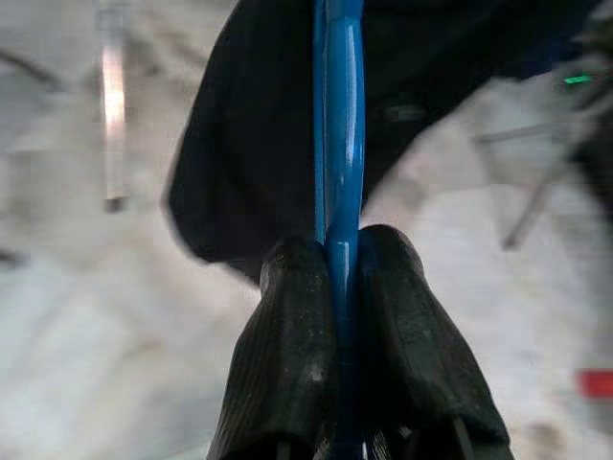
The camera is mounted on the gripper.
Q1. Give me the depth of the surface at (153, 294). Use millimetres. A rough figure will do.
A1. 802 mm

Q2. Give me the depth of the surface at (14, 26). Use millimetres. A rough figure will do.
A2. 915 mm

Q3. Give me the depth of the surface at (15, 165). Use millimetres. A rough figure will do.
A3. 808 mm

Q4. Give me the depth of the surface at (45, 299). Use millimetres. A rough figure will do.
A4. 753 mm

